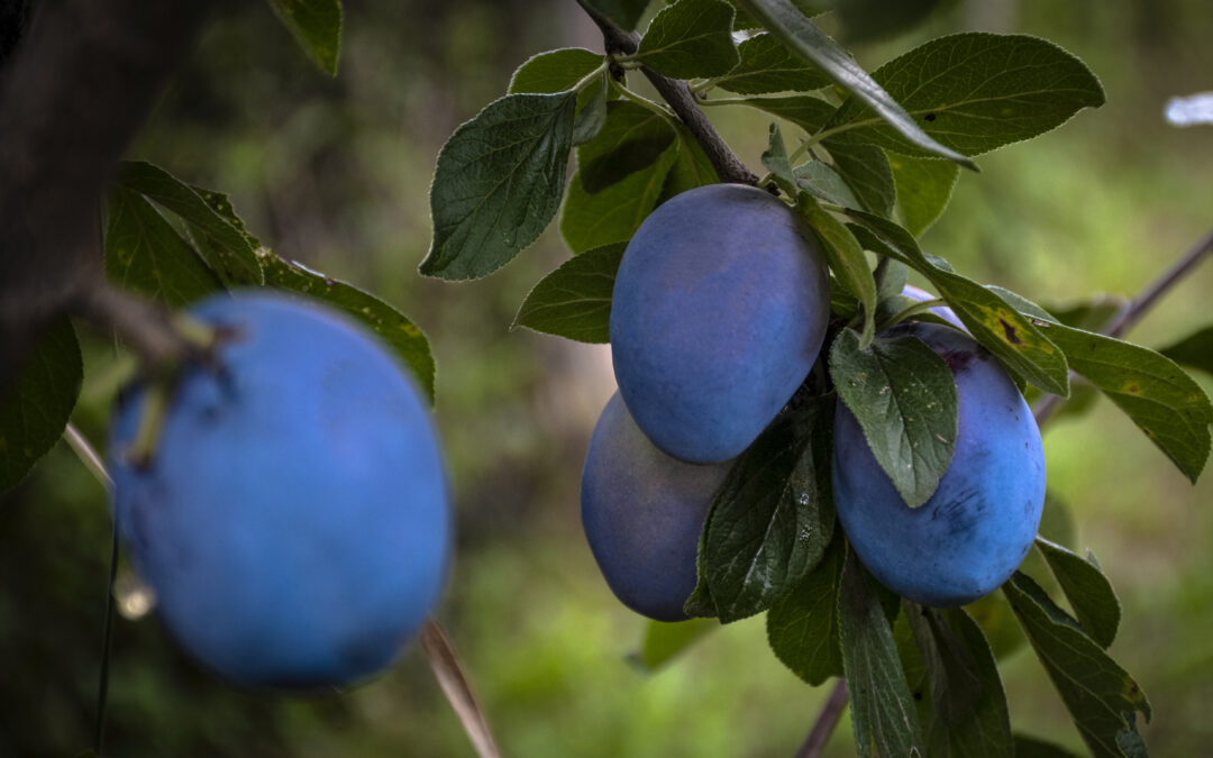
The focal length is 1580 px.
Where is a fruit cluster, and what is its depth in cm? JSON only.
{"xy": [741, 374], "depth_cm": 24.8}
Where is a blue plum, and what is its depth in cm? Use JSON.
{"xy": [289, 500], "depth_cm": 19.3}
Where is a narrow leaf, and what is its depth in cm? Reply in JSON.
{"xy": [499, 183], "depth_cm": 27.1}
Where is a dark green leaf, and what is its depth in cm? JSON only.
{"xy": [973, 92], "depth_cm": 27.2}
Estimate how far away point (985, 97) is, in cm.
27.2
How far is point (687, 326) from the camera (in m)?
0.25
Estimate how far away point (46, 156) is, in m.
0.18
